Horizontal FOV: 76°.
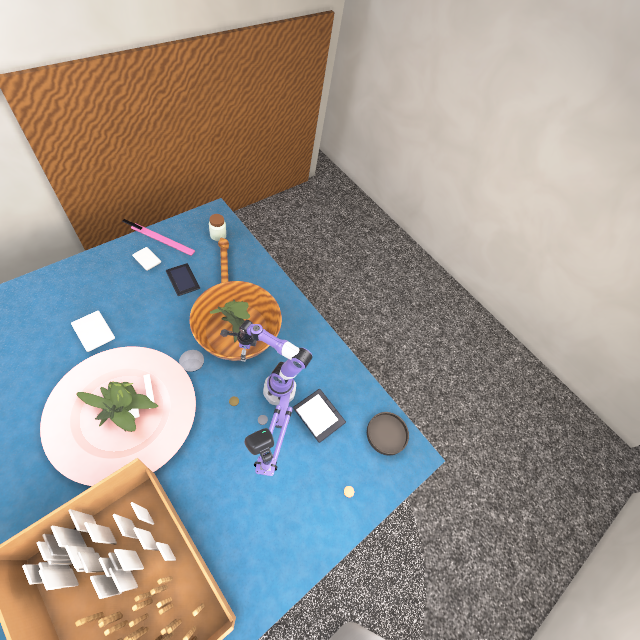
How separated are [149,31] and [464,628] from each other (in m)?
3.49

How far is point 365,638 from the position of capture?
5.413 feet

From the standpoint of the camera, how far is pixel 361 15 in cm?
289.2

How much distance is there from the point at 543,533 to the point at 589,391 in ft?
3.48

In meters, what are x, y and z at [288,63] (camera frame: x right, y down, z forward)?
(-0.207, -1.686, 2.659)

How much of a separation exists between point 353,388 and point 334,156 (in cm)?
270.7

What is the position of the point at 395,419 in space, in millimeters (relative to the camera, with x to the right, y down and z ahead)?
(351, 463, 1881)

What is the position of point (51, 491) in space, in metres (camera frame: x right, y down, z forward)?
(-1.017, 0.650, 1.532)

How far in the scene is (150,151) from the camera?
98.57 inches

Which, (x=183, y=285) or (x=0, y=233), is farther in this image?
(x=0, y=233)

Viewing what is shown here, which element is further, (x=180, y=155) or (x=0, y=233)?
(x=180, y=155)

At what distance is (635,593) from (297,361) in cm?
199.2

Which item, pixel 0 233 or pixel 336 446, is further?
pixel 0 233

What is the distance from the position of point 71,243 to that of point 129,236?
2.570 feet

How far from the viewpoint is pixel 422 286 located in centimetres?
329.9

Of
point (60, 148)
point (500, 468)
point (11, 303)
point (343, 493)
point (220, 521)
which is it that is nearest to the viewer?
point (220, 521)

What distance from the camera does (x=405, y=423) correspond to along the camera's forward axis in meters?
1.85

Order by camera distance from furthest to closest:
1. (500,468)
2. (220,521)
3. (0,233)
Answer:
(500,468), (0,233), (220,521)

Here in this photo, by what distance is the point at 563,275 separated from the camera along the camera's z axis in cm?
262.7

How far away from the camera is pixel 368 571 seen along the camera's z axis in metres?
2.21

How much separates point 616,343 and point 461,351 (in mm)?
948

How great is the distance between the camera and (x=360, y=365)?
78.88 inches

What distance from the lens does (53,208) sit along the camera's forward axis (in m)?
2.42
